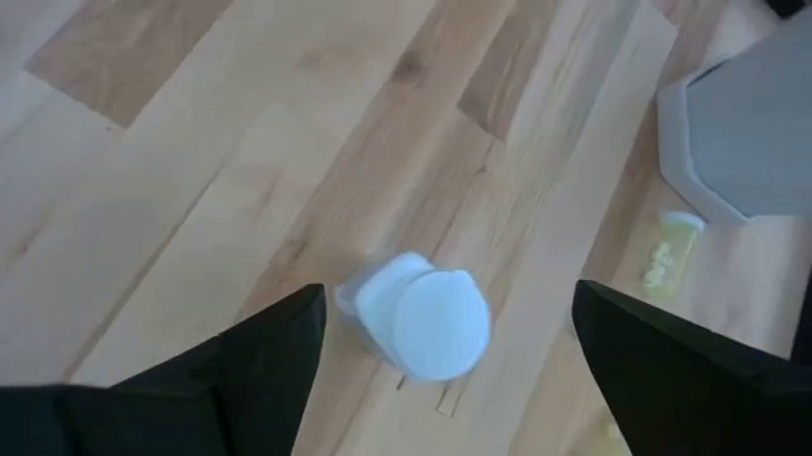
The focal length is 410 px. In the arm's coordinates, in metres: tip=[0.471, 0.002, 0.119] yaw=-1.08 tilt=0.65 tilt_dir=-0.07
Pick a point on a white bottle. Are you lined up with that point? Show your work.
White bottle: pixel (419, 317)
Going straight down, the gripper lands at: (401, 303)
Error right in the image ≈ 0.007 m
Error up in the image ≈ -0.005 m
Image right, in the arm's axes = (cos(yaw), sin(yaw)) = (cos(-1.08), sin(-1.08)) = (0.471, -0.882)
Image up, in the arm's axes = (-sin(yaw), cos(yaw)) = (0.882, 0.471)
Move = error right × image right + error up × image up = 0.007 × (0.471, -0.882) + (-0.005) × (0.882, 0.471) = (-0.001, -0.009) m
New position = tip + move = (0.471, 0.002) + (-0.001, -0.009) = (0.470, -0.007) m
Length of the move = √((-0.001)² + (-0.009)²) = 0.009 m
Lined up (within 0.02 m)? 0.009 < 0.02, so yes
